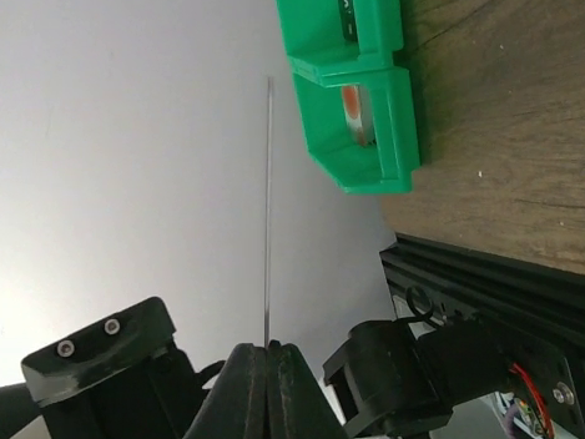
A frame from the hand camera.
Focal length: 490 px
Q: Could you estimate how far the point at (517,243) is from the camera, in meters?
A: About 0.376 m
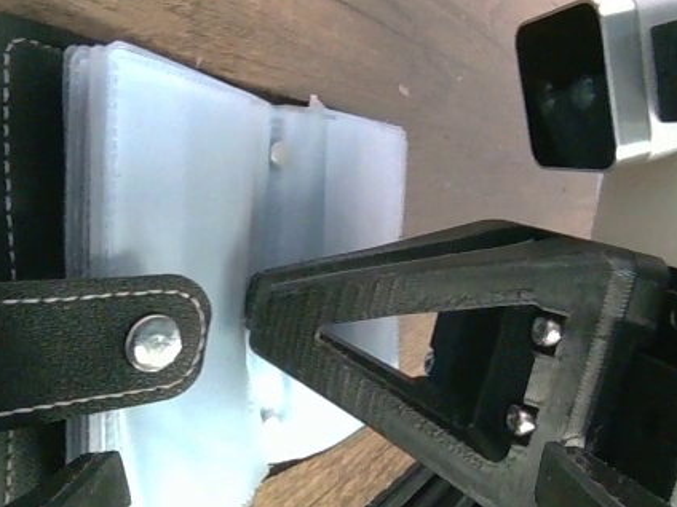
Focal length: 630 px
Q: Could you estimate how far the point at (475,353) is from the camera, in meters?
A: About 0.167 m
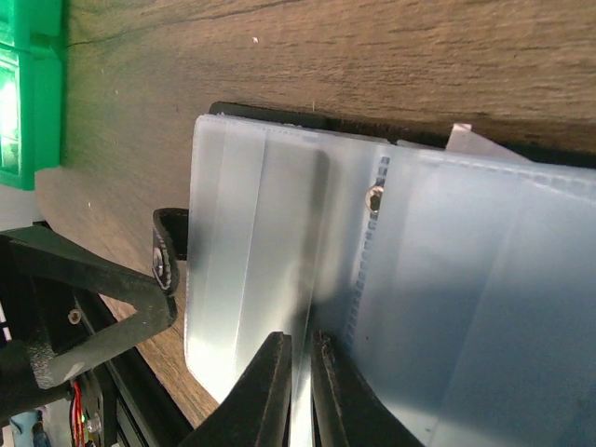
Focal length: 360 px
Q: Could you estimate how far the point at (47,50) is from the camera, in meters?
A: About 0.279 m
